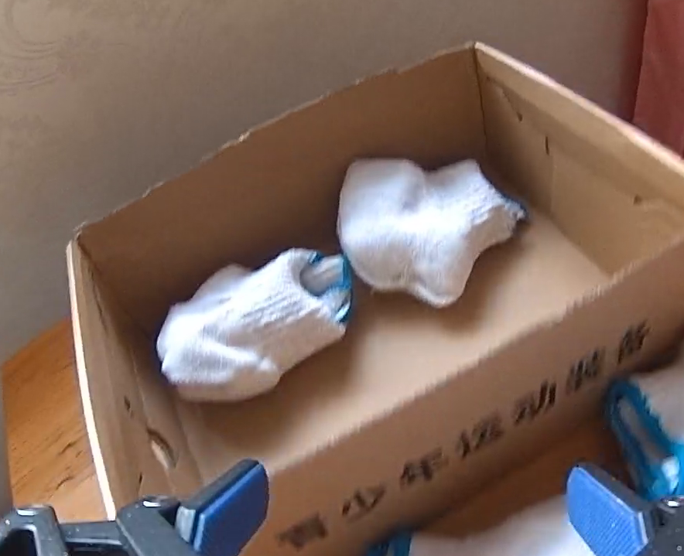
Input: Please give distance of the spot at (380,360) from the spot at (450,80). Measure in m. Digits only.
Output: 0.194
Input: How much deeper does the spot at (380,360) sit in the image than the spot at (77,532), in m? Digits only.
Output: 0.252
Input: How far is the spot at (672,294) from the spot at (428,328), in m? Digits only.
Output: 0.152
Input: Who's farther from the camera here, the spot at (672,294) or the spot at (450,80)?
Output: spot at (450,80)
